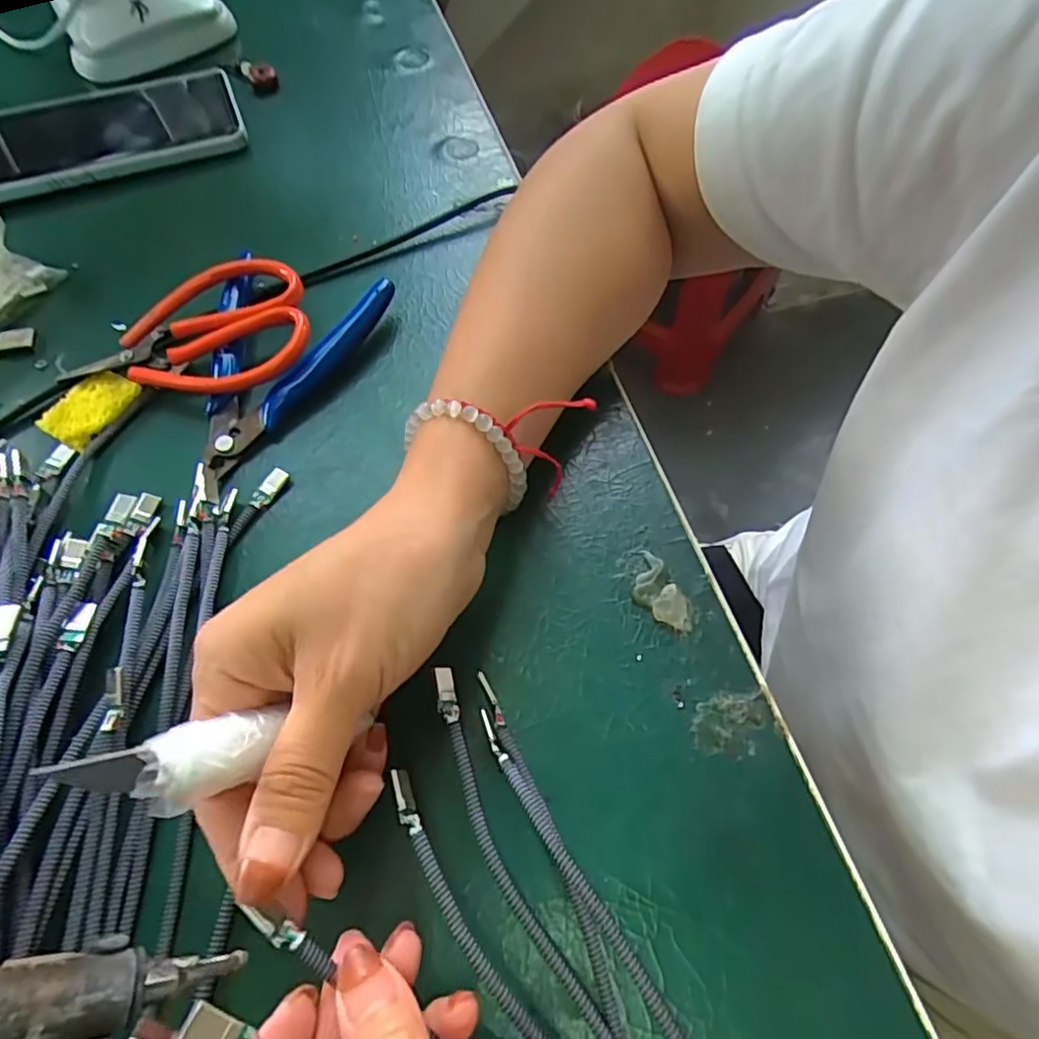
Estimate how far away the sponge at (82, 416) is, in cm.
28.2
